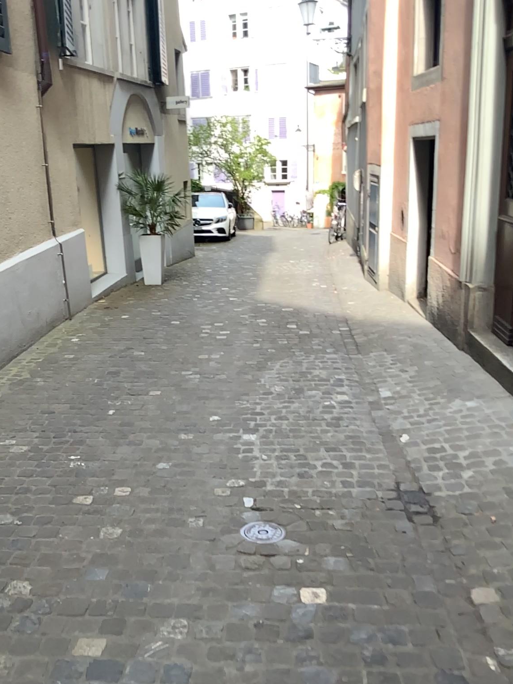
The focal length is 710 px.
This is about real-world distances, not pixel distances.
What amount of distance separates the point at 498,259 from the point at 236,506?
9.34ft

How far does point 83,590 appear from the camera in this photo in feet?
8.30

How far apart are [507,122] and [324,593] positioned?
3.63 m

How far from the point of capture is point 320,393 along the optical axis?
478 cm

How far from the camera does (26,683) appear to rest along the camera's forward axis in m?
2.06

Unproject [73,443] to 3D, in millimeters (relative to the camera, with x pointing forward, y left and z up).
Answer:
(3930, 1021, -565)

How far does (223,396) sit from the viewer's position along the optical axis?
4725 millimetres

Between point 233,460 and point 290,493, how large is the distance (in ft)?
1.59

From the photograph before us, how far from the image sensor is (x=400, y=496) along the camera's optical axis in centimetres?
327

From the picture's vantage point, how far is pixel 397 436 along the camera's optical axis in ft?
13.1

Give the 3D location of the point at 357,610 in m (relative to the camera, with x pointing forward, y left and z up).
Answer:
(2.43, -0.35, -0.92)

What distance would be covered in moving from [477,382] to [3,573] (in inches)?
129

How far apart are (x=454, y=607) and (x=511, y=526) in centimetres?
62

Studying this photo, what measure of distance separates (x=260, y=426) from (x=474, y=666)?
219 cm

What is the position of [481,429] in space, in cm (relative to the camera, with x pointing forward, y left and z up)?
(398, -125, -49)

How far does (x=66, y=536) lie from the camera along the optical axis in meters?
2.91

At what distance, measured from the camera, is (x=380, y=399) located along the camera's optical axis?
461 centimetres

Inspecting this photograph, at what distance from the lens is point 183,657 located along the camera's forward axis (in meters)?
2.19
